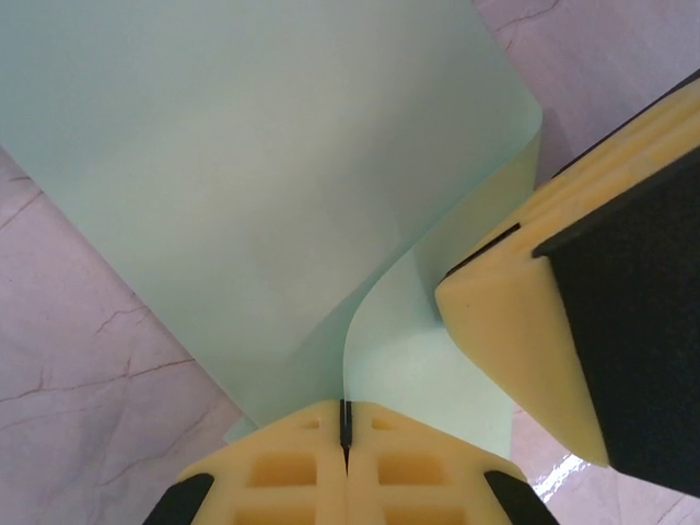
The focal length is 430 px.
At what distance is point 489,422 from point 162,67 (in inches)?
4.28

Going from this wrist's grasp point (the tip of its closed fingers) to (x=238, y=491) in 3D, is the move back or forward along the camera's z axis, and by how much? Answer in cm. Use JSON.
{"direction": "back", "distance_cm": 3.5}

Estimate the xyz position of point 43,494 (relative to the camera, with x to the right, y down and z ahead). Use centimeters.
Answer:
(-5.6, 4.3, 8.0)

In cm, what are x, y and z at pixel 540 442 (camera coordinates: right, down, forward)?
(5.2, 4.7, 11.2)

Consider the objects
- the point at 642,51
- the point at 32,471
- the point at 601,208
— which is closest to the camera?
the point at 601,208

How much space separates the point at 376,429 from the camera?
77mm

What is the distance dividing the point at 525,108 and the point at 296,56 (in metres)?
0.06

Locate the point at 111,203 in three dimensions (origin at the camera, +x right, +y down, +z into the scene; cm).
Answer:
(-4.5, -1.1, 8.2)

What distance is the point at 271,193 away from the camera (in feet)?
0.30

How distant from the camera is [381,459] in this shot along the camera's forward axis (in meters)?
0.07

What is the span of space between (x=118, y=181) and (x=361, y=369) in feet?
0.21

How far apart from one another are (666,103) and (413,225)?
52 mm

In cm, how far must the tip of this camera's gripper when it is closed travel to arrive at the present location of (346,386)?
0.8

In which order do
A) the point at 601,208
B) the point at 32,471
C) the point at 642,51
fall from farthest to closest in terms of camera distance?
the point at 642,51 > the point at 32,471 > the point at 601,208

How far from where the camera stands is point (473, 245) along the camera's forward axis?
0.10 m

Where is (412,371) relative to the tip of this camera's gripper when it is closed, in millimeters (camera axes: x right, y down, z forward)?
(15, -10, 7)

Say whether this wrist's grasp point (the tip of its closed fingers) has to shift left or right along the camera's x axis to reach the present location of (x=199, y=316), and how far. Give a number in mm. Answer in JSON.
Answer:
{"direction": "left", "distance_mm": 30}

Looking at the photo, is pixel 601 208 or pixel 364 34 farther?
pixel 364 34

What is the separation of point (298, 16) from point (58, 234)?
0.07 m

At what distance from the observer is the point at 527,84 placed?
10.7 cm

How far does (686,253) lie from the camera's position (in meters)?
0.05

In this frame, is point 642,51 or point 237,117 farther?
point 642,51

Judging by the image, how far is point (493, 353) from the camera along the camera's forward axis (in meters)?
0.08

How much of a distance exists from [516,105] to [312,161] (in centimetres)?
5.5

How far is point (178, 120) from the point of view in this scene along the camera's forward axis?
0.09 meters

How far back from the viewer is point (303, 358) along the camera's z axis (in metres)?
0.09
